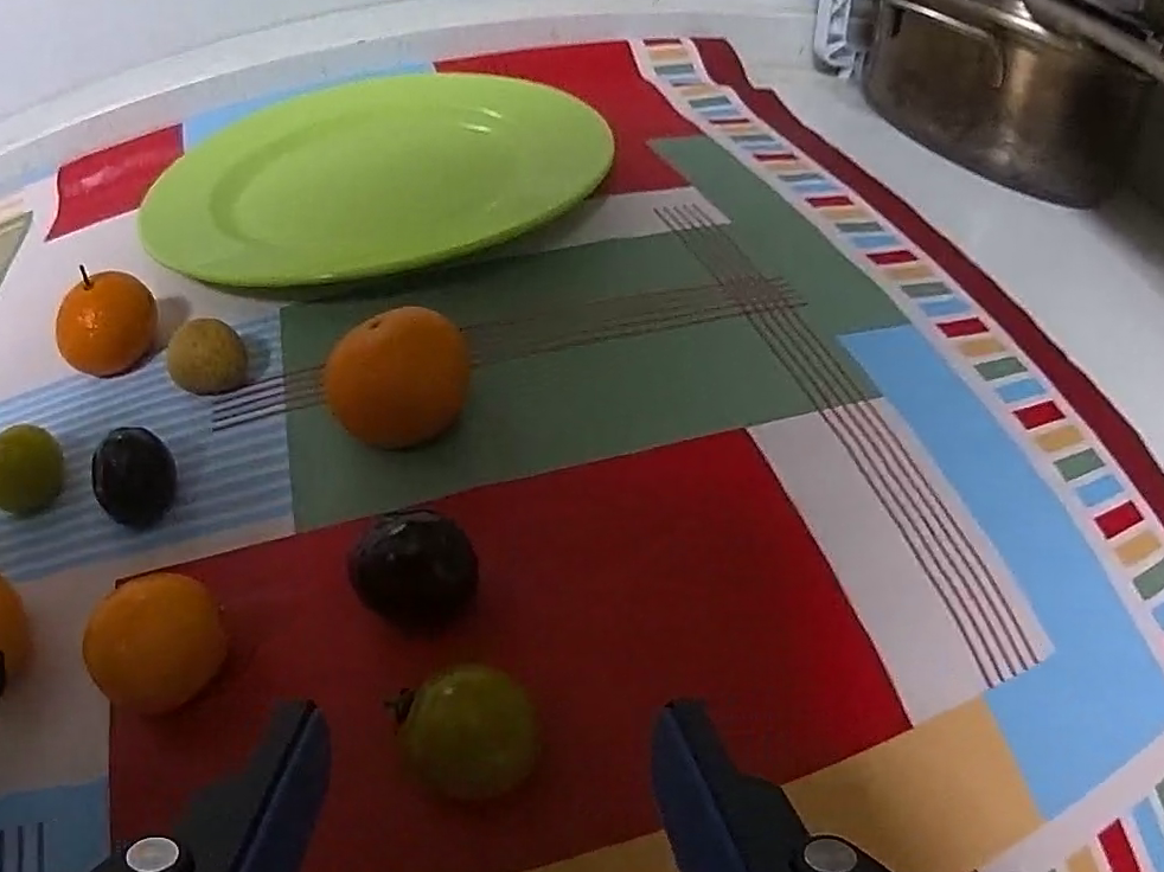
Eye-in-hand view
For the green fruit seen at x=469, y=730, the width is 0.028 m.
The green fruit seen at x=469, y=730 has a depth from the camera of 0.133 m.
